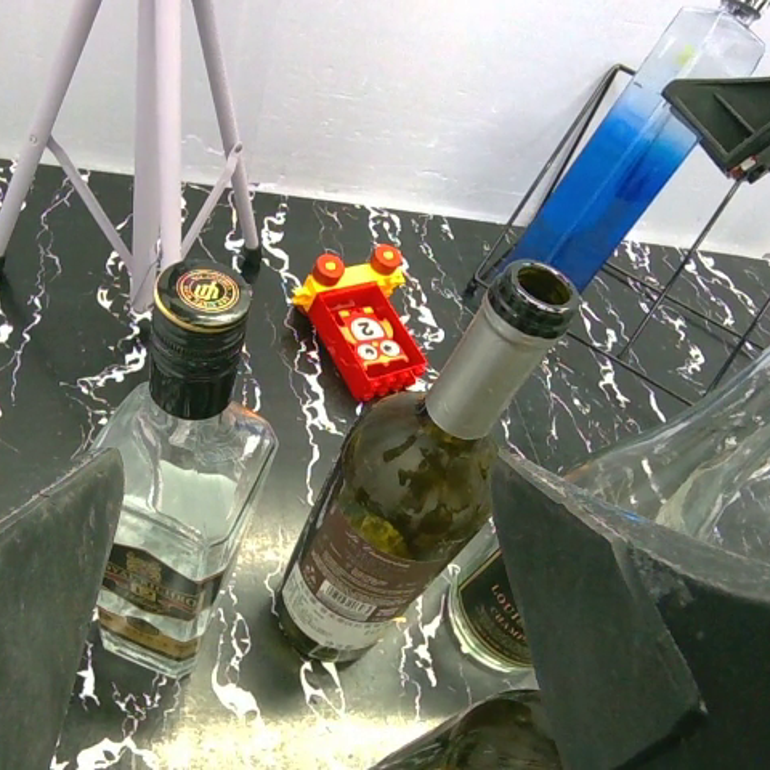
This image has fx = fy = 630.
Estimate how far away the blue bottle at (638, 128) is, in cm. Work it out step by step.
True size ≈ 7.7 cm
Endpoints: (611, 108), (682, 161)
Apparent size = √((682 - 611)² + (161 - 108)²) = 89 px
Depth = focal length · true size / apparent size = 630 · 7.7 / 89 = 54.5 cm
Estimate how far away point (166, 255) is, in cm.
38.9
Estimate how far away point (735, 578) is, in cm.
8.0
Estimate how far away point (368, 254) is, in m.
0.679
